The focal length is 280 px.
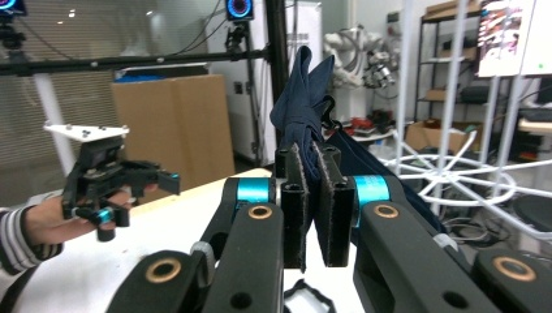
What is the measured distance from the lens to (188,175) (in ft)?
6.97

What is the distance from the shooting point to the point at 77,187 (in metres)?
0.34

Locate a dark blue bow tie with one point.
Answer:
(302, 98)

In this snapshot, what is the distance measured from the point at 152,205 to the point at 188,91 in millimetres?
1452

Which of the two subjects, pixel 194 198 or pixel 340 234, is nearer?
pixel 340 234

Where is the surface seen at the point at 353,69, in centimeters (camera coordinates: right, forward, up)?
(79.0, 289.5, 88.1)

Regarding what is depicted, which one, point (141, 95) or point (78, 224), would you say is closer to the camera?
point (78, 224)

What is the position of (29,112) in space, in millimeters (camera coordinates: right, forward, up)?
(-1917, 2180, 334)

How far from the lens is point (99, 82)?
8.015 feet

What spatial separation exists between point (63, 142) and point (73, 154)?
0.10 meters

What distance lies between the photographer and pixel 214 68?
2603 mm

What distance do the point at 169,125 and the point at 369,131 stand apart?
1980 millimetres

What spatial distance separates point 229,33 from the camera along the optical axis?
4.596 feet

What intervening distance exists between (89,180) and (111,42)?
105.93 inches

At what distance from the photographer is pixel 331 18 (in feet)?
10.17

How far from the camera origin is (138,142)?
187.9 centimetres

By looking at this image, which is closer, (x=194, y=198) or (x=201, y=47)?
(x=194, y=198)

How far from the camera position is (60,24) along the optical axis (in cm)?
230.9
